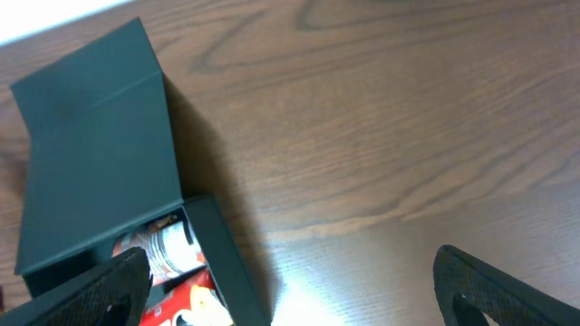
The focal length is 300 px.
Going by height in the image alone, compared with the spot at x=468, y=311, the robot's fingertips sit higher.
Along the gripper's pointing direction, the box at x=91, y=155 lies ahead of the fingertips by 244 millimeters.
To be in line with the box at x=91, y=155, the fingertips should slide 234 millimeters to the left.
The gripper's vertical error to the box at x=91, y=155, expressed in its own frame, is 66 millimeters down.
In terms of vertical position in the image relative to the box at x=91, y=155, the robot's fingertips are further down.
